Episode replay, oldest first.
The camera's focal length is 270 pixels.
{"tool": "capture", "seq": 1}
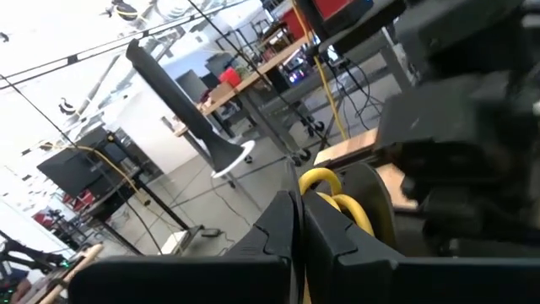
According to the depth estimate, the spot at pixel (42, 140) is 4.40 meters from the camera.
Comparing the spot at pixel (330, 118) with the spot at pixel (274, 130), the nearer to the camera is the spot at pixel (274, 130).
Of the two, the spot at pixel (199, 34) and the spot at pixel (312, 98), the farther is the spot at pixel (199, 34).
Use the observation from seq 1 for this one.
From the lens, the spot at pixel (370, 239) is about 0.07 meters away.
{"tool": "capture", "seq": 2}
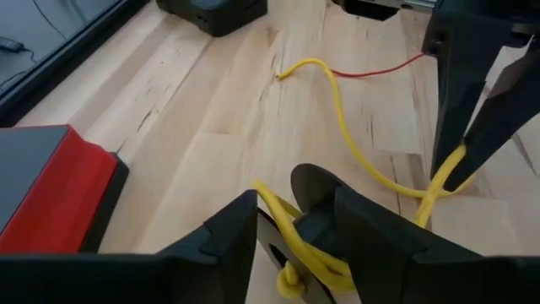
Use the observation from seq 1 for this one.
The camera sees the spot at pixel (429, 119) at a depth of 0.13 meters.
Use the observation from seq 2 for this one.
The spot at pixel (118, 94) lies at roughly 0.28 meters from the camera.
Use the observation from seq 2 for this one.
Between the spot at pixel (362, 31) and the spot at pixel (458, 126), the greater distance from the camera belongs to the spot at pixel (362, 31).
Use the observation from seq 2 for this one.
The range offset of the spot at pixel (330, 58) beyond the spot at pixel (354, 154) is 0.08 meters.
